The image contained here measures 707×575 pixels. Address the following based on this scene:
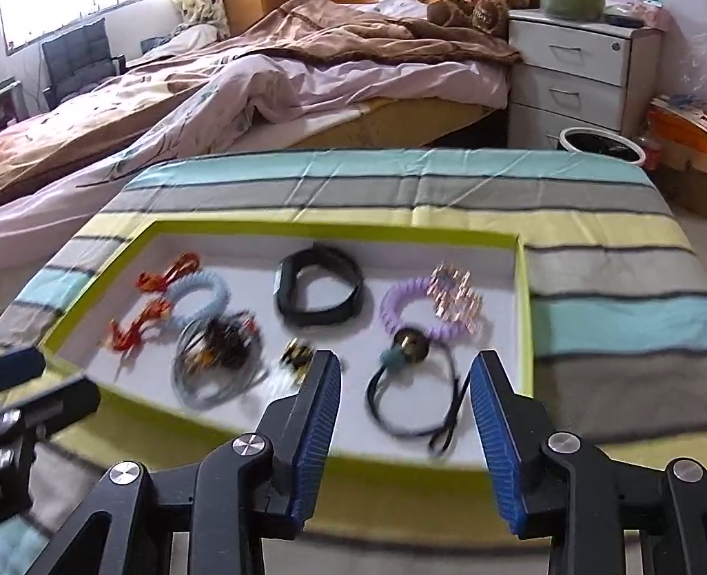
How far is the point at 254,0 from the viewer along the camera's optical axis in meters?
1.998

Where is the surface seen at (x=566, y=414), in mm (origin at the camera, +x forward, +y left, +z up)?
(181, -101, -63)

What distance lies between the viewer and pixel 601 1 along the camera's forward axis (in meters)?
0.822

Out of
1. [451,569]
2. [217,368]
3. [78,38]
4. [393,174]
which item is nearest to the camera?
[451,569]

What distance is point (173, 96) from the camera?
0.922 m

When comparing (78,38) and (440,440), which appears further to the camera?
(78,38)

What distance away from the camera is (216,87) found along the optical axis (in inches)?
28.72

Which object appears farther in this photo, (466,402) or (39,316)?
(39,316)

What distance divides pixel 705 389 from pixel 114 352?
359 mm

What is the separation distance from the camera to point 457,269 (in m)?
0.261

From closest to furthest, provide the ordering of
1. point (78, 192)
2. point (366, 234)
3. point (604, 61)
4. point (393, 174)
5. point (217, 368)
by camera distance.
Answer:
point (217, 368)
point (366, 234)
point (393, 174)
point (78, 192)
point (604, 61)

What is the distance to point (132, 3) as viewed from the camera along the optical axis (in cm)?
208.0

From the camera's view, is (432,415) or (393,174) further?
(393,174)

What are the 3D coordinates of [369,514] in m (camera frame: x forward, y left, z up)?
(0.164, -0.004, -0.098)

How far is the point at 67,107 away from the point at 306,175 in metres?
1.680

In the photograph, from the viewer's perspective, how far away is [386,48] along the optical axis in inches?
41.99

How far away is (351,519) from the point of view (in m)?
0.163

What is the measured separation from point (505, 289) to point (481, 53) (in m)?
1.083

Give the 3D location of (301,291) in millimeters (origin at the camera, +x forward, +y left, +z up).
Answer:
(274, 34, -3)

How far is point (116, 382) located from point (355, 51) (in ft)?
3.321

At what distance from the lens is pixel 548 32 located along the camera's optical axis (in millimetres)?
949

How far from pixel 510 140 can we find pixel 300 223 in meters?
1.219

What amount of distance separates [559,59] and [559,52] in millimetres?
23
